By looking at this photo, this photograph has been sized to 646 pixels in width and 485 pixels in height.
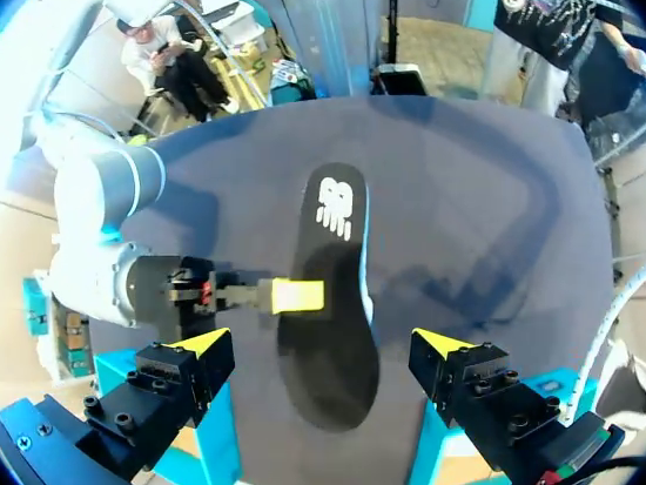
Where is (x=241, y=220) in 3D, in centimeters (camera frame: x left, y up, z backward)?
(17.1, 4.7, -50.1)

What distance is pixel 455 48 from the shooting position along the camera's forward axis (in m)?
1.30

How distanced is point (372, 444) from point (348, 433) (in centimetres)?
5.9

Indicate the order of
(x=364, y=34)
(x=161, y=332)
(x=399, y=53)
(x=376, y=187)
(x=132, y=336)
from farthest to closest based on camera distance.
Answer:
(x=399, y=53) > (x=364, y=34) > (x=132, y=336) > (x=376, y=187) > (x=161, y=332)

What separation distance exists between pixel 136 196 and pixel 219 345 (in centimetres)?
28.0

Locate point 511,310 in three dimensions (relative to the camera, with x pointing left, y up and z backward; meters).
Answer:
(-0.371, -0.135, -0.373)

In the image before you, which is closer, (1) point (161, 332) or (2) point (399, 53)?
(1) point (161, 332)

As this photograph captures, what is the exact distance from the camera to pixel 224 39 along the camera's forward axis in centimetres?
135.8

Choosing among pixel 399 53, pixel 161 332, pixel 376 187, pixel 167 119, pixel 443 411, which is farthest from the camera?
pixel 167 119

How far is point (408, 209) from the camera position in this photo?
17.50 inches

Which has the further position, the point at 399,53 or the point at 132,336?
the point at 399,53

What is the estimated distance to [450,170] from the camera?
1.445ft

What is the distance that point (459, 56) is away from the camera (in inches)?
50.65

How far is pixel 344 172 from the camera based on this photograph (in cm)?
23.1

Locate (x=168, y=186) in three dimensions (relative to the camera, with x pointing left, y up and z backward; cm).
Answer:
(41.3, 15.0, -56.1)

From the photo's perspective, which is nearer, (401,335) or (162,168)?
(162,168)

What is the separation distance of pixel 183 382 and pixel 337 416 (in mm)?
182

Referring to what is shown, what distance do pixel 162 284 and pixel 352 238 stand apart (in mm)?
169

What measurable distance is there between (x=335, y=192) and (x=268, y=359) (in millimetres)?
374

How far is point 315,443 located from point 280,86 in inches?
55.15

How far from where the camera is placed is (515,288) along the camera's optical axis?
37.9cm

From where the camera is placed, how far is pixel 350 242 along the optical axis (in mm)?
208

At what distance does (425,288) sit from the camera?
416 millimetres
